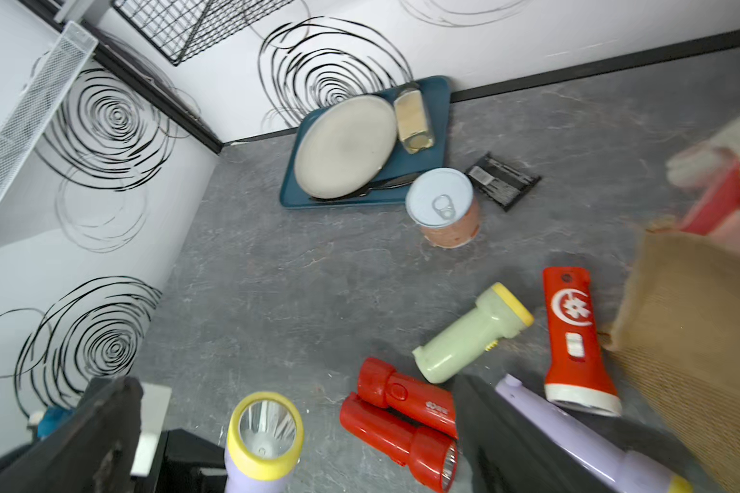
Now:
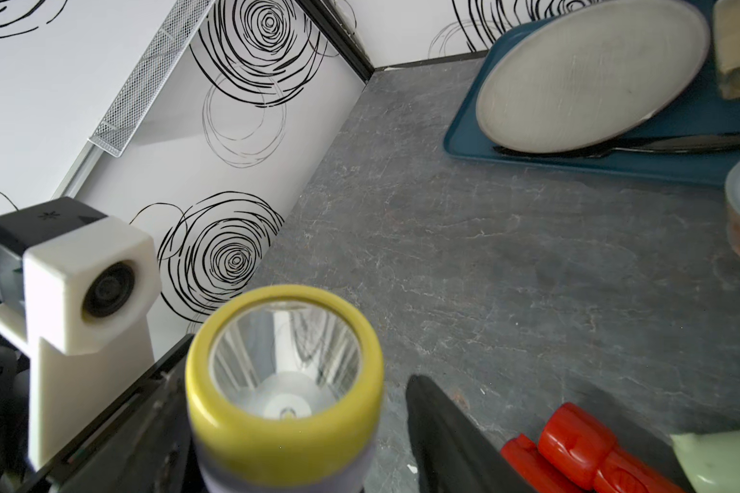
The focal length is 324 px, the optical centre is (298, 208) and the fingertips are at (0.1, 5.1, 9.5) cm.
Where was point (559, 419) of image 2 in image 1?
[364, 369]
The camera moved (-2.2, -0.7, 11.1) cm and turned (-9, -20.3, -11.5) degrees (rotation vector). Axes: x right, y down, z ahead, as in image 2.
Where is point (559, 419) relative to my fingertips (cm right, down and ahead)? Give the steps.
Same point in image 1: (364, 369)
Lens distortion: small
Without the rotation = (364, 369) rotated by (9, 20.3, 11.5) degrees = (455, 347)
Shift in x = 455 - 559 = -104 px
Pixels from centre = 455 - 298 = 157 px
Depth = (focal length * move right - pixels from centre * move ahead) / shift = (324 * (-2.2) - 157 * 11.1) / (-104) = (-712.8 - 1742.7) / (-104) = -2455.5 / (-104) = 23.6 cm
Right of the camera ~ 19.1 cm
Down from the camera ~ 14.4 cm
Offset = (right, down, depth) - fingertips = (19.1, 14.4, 23.6) - (0.1, 5.1, 9.5) = (19.0, 9.3, 14.1) cm
Between the fingers? no
